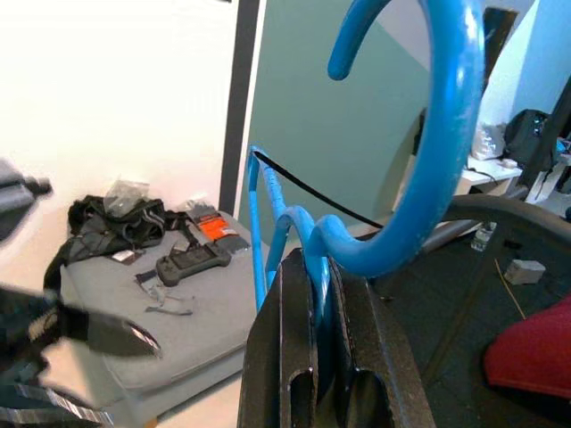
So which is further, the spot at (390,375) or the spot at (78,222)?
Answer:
The spot at (78,222).
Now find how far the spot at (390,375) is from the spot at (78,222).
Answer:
1131 millimeters.
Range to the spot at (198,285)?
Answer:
952 millimeters.
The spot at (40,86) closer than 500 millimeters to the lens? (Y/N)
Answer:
N.
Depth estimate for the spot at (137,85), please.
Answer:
982 millimeters.
